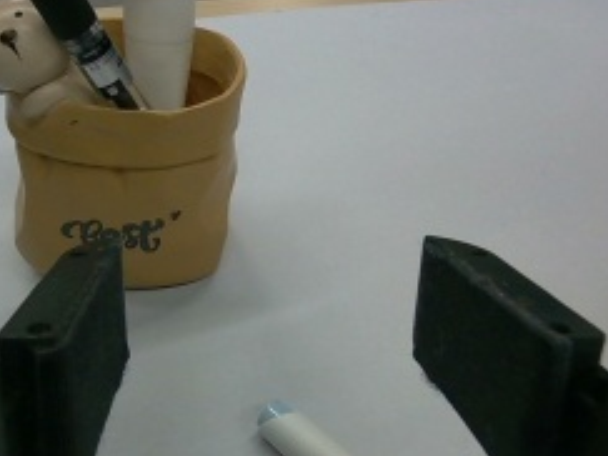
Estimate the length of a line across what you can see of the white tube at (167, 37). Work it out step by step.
True span ≈ 2.1 cm
Edges: (126, 37), (191, 37)
Span in pixels = 191 - 126 = 65 px
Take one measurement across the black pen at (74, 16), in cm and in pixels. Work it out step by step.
True span ≈ 1.1 cm
Edges: (53, 31), (91, 6)
Span in pixels = √((91 - 53)² + (31 - 6)²) = 45 px
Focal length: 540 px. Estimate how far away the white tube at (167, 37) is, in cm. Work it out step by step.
Distance from the camera = focal length · true span / span in pixels = 540 · 2.1 / 65 = 17.4 cm
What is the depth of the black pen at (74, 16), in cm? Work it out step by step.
Distance from the camera = focal length · true span / span in pixels = 540 · 1.1 / 45 = 13.2 cm
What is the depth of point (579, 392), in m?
0.070
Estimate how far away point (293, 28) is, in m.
0.415
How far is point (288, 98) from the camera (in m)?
0.332
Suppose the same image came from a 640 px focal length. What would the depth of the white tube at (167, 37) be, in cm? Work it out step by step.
Distance from the camera = focal length · true span / span in pixels = 640 · 2.1 / 65 = 20.7 cm
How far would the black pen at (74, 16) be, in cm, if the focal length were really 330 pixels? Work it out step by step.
Distance from the camera = focal length · true span / span in pixels = 330 · 1.1 / 45 = 8.1 cm
